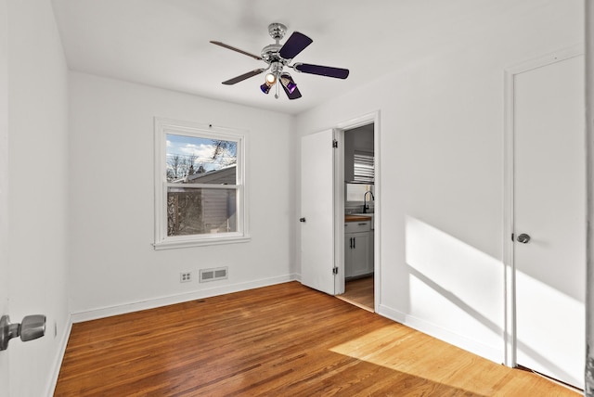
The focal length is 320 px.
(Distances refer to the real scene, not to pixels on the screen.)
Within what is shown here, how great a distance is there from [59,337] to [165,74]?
251cm

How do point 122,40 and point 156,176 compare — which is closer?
point 122,40

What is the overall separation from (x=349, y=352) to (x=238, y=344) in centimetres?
92

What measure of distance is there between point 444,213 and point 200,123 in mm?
2923

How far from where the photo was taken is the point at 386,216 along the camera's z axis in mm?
3289

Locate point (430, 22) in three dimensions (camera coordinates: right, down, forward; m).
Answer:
(0.98, -1.29, 2.36)

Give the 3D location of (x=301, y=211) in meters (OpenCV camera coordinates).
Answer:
(0.06, 0.19, 4.55)

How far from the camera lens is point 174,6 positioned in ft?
7.14

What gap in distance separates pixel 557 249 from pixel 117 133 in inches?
157

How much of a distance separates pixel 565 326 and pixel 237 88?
3552 millimetres

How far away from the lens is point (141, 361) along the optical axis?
8.04 feet

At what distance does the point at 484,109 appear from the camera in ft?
8.13

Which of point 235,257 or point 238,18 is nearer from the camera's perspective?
point 238,18

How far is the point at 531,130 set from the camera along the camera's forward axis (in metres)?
2.21

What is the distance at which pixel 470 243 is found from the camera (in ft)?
8.39

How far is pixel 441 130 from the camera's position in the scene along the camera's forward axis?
2.78 m

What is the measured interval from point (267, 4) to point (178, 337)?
2763 millimetres

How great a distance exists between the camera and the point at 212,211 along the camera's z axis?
4.14m

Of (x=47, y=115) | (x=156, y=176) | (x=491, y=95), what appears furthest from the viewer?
(x=156, y=176)

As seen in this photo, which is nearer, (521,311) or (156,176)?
(521,311)

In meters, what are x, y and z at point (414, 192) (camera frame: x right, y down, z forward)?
(1.10, -0.06, 3.01)

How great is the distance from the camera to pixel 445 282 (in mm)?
2736

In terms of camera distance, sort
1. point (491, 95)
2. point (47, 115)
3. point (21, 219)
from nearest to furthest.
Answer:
point (21, 219)
point (47, 115)
point (491, 95)
